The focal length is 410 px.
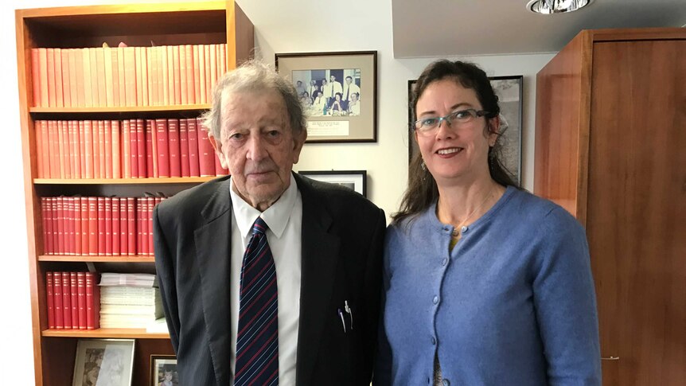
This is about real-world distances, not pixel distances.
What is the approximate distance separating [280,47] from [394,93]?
63 cm

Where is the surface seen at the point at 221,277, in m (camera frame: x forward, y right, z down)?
(1.08, -0.32, 0.22)

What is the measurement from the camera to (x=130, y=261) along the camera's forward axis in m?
1.88

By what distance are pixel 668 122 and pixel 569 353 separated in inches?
44.2

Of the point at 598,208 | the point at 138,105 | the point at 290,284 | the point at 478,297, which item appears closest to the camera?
the point at 478,297

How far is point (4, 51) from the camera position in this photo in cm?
223

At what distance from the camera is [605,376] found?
5.24 feet

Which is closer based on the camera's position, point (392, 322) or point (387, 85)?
point (392, 322)

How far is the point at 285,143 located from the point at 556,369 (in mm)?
838

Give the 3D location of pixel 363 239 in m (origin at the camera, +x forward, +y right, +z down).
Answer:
(1.22, 0.06, 0.14)

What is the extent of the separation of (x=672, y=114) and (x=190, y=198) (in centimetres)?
170

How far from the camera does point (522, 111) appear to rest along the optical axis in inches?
81.3

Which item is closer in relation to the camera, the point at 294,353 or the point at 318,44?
the point at 294,353

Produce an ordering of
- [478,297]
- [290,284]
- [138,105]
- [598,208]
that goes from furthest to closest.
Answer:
[138,105] → [598,208] → [290,284] → [478,297]

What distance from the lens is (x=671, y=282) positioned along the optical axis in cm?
155

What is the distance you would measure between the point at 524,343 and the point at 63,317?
2.05 m

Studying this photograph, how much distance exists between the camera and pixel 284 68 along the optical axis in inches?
83.7

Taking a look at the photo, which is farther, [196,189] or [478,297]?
[196,189]

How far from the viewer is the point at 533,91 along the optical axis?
6.79ft

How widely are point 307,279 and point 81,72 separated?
156 cm

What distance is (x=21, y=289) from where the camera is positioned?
2.31 meters

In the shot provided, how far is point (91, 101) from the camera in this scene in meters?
1.88

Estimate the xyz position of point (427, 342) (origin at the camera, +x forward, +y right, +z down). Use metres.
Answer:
(0.98, 0.20, 0.35)
